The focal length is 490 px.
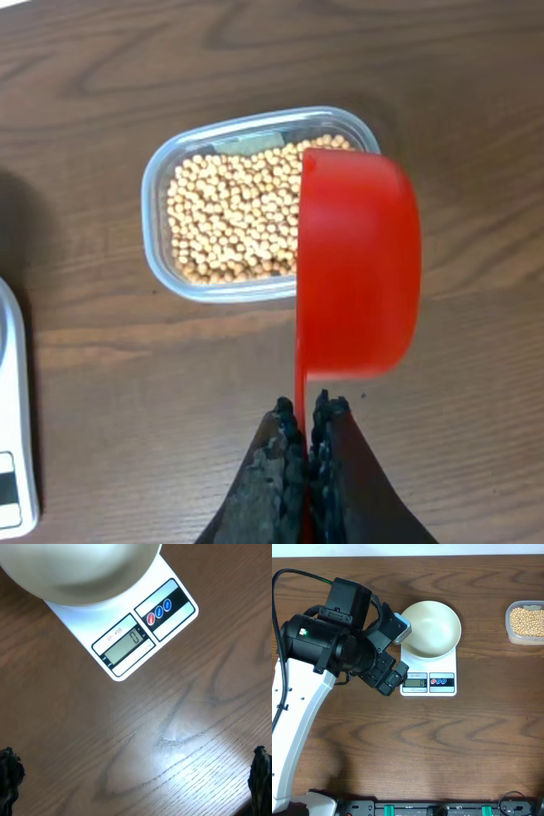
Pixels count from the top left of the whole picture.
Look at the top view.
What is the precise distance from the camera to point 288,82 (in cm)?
40.7

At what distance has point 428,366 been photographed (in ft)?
1.134

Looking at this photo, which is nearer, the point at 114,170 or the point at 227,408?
the point at 227,408

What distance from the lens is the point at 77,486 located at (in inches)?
14.80

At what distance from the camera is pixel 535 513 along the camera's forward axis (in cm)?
31.6

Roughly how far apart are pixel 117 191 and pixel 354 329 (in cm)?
36.1

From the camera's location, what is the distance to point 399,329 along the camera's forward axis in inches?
3.83

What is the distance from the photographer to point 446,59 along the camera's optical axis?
387mm

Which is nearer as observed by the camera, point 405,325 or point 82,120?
point 405,325

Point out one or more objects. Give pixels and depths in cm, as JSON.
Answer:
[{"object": "red scoop", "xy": [360, 258], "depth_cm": 9.4}]

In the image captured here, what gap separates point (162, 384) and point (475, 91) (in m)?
0.334

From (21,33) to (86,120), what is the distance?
0.119 m

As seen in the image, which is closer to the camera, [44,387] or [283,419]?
[283,419]

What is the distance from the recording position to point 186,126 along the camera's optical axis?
0.416 meters

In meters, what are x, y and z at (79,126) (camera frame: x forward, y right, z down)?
(0.434, -0.168, -0.128)

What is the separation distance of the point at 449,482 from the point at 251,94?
1.097 feet

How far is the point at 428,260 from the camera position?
1.180 ft

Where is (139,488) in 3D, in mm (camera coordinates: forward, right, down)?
(367, -98, 161)
